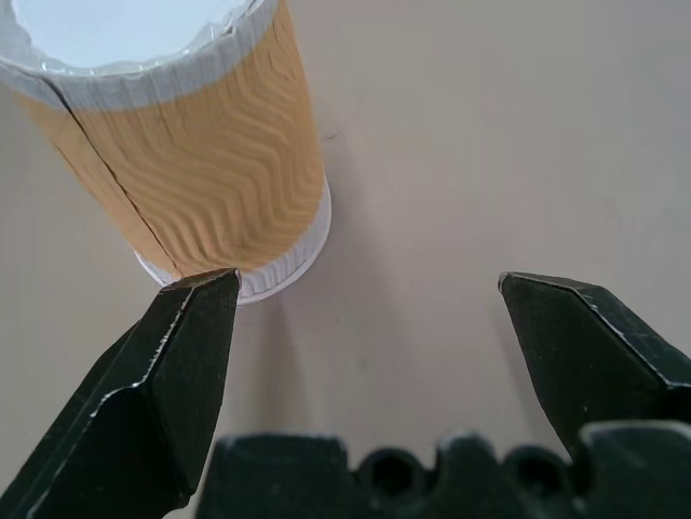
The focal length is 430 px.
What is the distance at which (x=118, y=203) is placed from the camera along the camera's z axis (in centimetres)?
9.7

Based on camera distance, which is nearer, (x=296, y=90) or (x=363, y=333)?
(x=296, y=90)

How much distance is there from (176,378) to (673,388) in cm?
7.0

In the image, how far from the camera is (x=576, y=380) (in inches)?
2.93

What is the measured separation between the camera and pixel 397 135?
0.168 metres

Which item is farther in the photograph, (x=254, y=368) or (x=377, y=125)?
(x=377, y=125)

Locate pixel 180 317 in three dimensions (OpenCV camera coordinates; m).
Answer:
(-0.026, 0.009, 0.068)

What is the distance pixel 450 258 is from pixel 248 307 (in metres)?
0.070

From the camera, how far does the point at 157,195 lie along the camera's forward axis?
0.093m

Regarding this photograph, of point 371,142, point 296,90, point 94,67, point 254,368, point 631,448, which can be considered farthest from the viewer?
point 371,142

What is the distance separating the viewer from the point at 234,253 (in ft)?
0.396

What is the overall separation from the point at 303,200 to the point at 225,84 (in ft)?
0.166

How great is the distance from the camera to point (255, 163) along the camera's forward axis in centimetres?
9.9

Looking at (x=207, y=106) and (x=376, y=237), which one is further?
(x=376, y=237)

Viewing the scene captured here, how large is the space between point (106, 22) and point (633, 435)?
10.2 centimetres

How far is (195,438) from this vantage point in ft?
0.225

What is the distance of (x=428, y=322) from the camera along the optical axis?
0.451 feet

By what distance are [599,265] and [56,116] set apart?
159 millimetres

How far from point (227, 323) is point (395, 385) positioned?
0.062 m

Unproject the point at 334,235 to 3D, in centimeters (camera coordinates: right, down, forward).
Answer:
(-0.2, -0.8, 15.0)

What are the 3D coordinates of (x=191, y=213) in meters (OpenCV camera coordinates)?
(-0.035, -0.011, 0.101)

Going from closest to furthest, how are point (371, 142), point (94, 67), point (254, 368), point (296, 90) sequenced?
point (94, 67), point (296, 90), point (254, 368), point (371, 142)

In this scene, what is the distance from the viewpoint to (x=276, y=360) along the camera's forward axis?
132 millimetres
